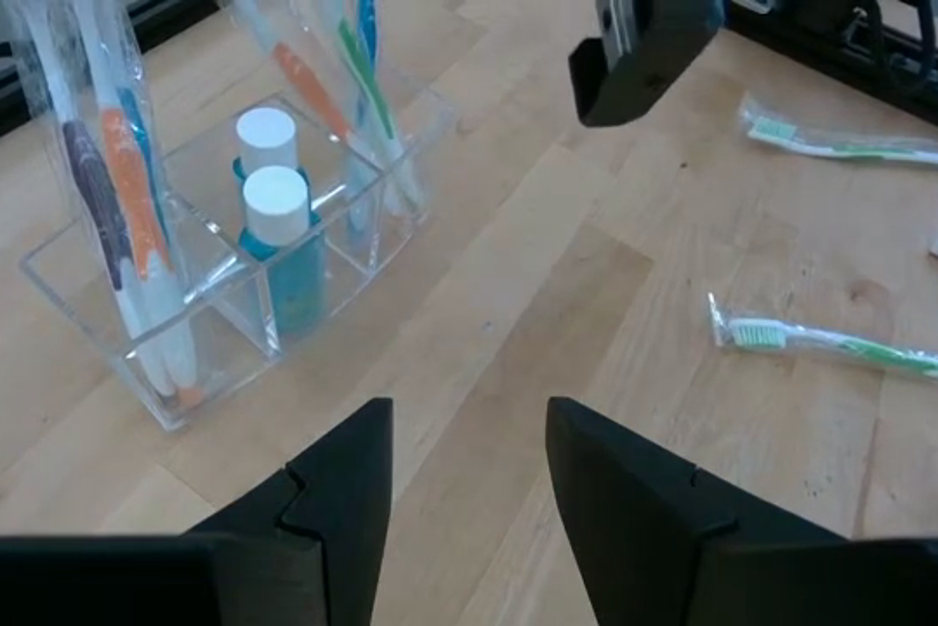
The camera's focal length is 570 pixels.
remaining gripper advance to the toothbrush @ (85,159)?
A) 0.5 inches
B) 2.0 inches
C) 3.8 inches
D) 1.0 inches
C

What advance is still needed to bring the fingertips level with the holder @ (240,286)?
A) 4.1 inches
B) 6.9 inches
A

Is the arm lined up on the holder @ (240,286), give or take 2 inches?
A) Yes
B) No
B

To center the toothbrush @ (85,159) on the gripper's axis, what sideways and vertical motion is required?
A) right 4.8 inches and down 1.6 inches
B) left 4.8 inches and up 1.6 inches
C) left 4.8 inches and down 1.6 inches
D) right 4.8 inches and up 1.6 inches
B

